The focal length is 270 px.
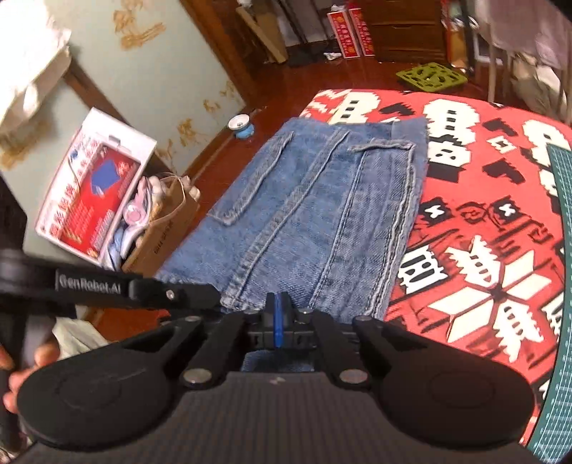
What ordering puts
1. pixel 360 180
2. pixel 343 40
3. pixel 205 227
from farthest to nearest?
pixel 343 40, pixel 205 227, pixel 360 180

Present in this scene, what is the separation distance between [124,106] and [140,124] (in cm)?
13.4

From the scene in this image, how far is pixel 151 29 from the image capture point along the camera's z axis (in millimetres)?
923

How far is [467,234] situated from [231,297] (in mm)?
183

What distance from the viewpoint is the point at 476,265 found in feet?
0.490

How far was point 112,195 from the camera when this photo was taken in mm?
887

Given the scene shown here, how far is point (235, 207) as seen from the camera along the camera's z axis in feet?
0.759

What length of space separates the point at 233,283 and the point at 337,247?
0.076 m

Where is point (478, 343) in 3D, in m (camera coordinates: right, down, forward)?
(0.130, 0.070, 0.122)

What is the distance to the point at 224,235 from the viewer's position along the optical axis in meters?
0.220

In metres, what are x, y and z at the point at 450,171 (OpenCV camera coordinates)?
(0.159, -0.058, 0.200)

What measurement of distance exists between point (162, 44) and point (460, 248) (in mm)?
1485

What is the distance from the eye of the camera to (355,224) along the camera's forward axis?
174 millimetres

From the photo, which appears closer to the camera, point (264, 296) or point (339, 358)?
point (339, 358)

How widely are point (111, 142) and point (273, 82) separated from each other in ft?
4.574

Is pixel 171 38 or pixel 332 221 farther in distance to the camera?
pixel 171 38

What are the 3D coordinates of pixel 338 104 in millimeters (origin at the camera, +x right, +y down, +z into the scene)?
(85, -177, 325)

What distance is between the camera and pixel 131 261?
0.892m

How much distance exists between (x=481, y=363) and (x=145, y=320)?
115.9 centimetres

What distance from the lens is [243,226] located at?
0.215 m

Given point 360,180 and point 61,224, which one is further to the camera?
point 61,224

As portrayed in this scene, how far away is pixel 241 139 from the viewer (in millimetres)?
1448

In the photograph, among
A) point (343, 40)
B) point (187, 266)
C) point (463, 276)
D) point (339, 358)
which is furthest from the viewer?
point (343, 40)
